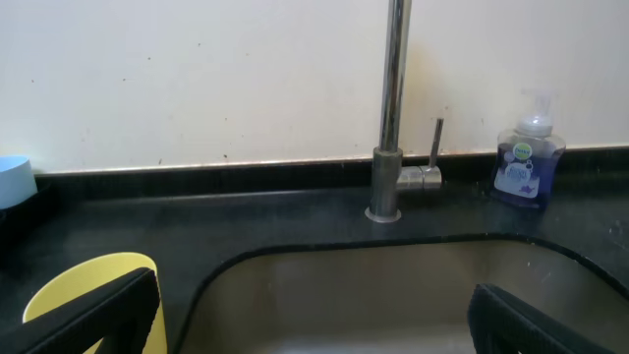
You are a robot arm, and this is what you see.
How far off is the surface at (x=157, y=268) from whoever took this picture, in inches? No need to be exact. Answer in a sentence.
The distance from the camera to the surface at (x=157, y=268) is 14 inches.
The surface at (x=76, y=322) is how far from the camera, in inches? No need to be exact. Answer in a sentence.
The surface at (x=76, y=322) has a depth from the camera of 3 inches.
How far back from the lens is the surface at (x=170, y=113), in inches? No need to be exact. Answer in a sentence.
The camera depth at the surface at (x=170, y=113) is 18 inches.
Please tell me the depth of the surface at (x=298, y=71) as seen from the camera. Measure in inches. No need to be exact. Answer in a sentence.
The camera depth at the surface at (x=298, y=71) is 18 inches.
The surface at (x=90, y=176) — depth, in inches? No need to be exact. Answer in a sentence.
The camera depth at the surface at (x=90, y=176) is 19 inches.
